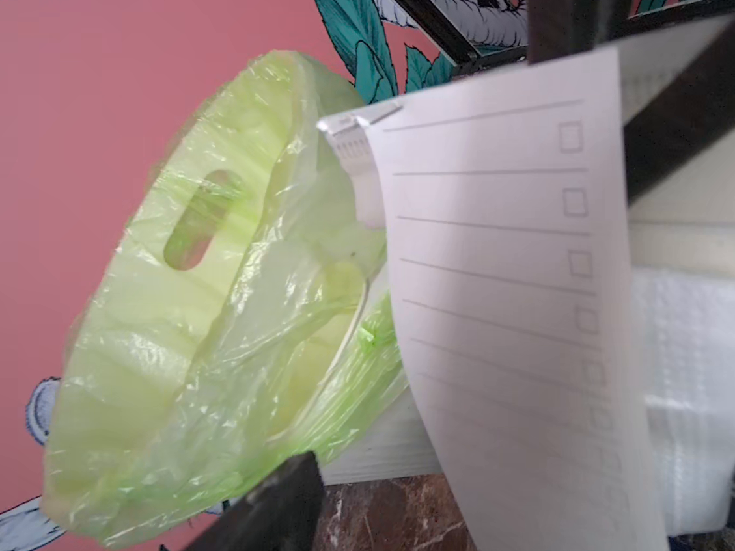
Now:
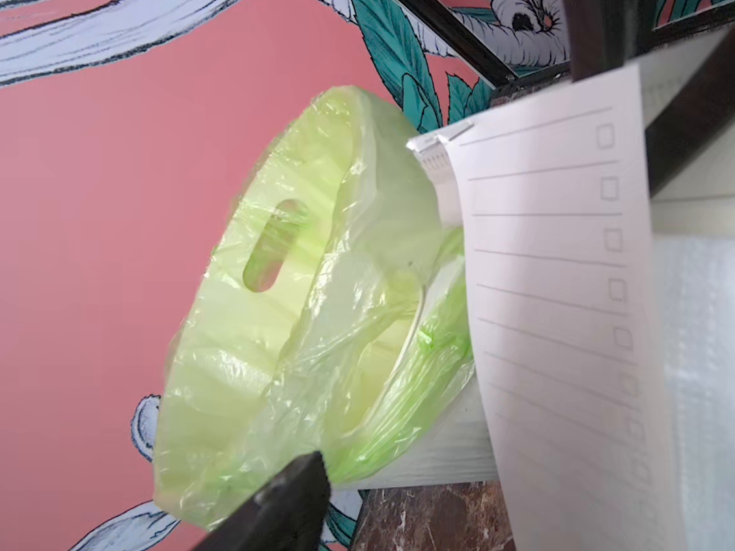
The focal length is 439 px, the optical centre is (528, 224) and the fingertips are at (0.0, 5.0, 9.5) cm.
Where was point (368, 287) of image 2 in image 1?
[303, 281]
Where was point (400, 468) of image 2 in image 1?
[335, 468]
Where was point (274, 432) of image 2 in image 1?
[185, 441]
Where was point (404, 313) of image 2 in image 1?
[344, 308]
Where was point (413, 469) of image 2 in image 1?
[349, 468]
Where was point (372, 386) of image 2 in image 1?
[304, 388]
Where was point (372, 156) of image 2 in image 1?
[313, 134]
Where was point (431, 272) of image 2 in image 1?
[375, 264]
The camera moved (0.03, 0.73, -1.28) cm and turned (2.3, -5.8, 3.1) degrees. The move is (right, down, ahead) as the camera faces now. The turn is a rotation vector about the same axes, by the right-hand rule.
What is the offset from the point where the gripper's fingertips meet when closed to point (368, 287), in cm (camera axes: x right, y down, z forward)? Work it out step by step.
Same point in image 1: (303, 281)
Lens distortion: small
Corrected for the turn = (303, 281) rotated by (-2.3, 5.8, -3.1) degrees = (359, 307)
Disparity in y = 307 − 287 = 20 px
Pixels from centre = 307 − 224 = 83 px
Depth = (focal length × move down − pixels from centre × move ahead) ÷ disparity = (439 × 0.73 − 83 × (-1.28)) ÷ 20 = (320.47 − (-106.24)) ÷ 20 = 426.71 ÷ 20 = 21.3 cm
Right of the camera ≈ -7.7 cm
Down from the camera ≈ 2.9 cm
Offset = (right, down, depth) − fingertips = (-7.7, 2.9, 21.3) − (0.0, 5.0, 9.5) = (-7.7, -2.1, 11.8) cm
Between the fingers? no
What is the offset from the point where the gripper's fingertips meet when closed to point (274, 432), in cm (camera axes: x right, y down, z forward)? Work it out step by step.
Same point in image 1: (185, 441)
Lens distortion: small
Corrected for the turn = (185, 441) rotated by (-2.3, 5.8, -3.1) degrees = (257, 464)
Disparity in y = 464 − 432 = 32 px
Pixels from centre = 464 − 224 = 240 px
Depth = (focal length × move down − pixels from centre × move ahead) ÷ disparity = (439 × 0.73 − 240 × (-1.28)) ÷ 32 = (320.47 − (-307.2)) ÷ 32 = 627.67 ÷ 32 = 19.6 cm
Right of the camera ≈ -11.3 cm
Down from the camera ≈ 8.7 cm
Offset = (right, down, depth) − fingertips = (-11.3, 8.7, 19.6) − (0.0, 5.0, 9.5) = (-11.3, 3.7, 10.1) cm
Between the fingers? no
